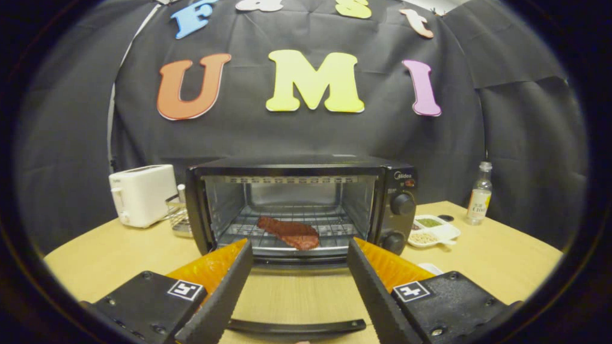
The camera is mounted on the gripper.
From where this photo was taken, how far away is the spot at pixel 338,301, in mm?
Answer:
211
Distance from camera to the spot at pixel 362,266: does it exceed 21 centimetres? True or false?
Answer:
false
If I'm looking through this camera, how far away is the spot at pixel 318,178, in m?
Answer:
0.262
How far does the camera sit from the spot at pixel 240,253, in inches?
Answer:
4.9
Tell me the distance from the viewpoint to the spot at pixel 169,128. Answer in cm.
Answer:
57.9
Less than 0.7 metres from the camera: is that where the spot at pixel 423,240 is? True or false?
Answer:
true
